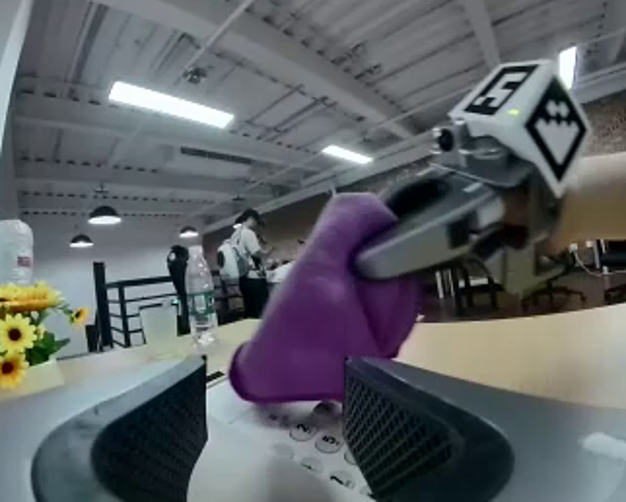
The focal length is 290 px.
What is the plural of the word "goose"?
Geese

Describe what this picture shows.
A gripper holds a purple cloth over a white device with number buttons on a table, with yellow flowers, a clear bottle and people in a large room behind it.

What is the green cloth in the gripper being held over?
The cloth is purple, not green, and it is held over a white object with numbered buttons.

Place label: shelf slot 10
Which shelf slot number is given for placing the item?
The item should go in shelf slot 10.

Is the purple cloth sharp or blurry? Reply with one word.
Blurry

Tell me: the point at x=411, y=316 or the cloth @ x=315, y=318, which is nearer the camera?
The cloth @ x=315, y=318

